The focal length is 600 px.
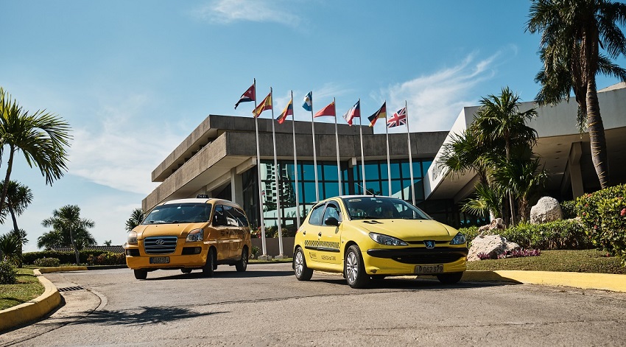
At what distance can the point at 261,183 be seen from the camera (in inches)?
1506

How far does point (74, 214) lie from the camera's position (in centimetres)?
5894

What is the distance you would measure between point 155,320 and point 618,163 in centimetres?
3752

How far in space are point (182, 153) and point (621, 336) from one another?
1992 inches

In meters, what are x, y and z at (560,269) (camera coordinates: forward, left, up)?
(10.23, -4.22, -1.63)

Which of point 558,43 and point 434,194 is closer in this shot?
point 558,43

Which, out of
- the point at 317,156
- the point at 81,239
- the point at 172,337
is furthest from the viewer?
the point at 81,239

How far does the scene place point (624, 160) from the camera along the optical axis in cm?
3619

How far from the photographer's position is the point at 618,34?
21172 mm

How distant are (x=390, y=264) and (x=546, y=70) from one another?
15408 millimetres

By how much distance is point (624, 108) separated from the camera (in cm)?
2292

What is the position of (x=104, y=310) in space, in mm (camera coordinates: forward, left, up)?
(8273, 2864, -1886)

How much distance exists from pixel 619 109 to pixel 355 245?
57.1ft

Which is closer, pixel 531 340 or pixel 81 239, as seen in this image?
pixel 531 340

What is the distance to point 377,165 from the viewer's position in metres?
42.5

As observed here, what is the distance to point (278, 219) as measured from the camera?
3541 cm

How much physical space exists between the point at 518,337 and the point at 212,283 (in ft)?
26.4

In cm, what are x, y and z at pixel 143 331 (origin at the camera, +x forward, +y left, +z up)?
(611, 172, -160)

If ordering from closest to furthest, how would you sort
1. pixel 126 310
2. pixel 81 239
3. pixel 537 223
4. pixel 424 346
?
pixel 424 346 → pixel 126 310 → pixel 537 223 → pixel 81 239

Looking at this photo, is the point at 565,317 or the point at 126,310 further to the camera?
the point at 126,310

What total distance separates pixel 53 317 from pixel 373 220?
5.27 metres

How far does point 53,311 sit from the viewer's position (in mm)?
8617

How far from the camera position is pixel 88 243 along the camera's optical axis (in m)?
74.7
